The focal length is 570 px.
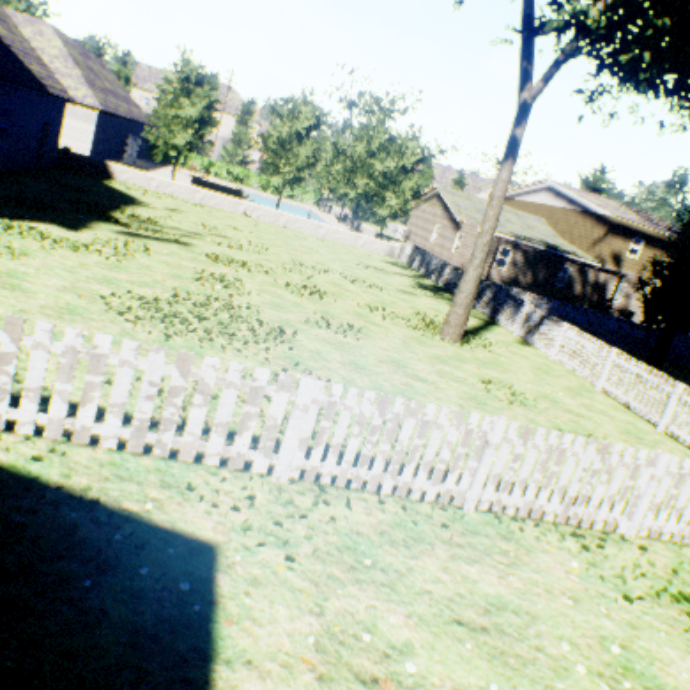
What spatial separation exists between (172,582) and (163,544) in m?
0.47

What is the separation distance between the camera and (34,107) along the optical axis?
77.7 ft

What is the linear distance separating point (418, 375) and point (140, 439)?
726 centimetres

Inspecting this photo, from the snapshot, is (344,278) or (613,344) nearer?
(344,278)

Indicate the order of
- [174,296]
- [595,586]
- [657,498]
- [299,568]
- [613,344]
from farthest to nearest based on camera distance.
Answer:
[613,344], [174,296], [657,498], [595,586], [299,568]

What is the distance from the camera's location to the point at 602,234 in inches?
1643

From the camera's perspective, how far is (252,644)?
14.6ft

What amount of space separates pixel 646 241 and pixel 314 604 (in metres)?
44.6

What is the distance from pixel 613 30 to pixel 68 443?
48.0 feet

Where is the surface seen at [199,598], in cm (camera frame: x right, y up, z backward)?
(-116, -200, -471)

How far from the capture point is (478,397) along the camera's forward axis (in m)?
12.2

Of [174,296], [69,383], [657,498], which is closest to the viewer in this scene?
[69,383]

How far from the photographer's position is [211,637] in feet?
14.4

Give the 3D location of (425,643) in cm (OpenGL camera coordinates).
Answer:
(68, -249, -500)

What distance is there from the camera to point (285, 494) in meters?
6.49

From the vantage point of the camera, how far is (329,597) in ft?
17.0

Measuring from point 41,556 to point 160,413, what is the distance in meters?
2.81

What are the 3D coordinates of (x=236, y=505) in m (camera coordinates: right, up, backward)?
(-1.10, -1.60, -5.90)

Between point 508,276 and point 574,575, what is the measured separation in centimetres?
3615

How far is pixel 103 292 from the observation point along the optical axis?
1136cm

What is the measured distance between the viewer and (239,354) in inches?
406

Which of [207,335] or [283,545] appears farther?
[207,335]
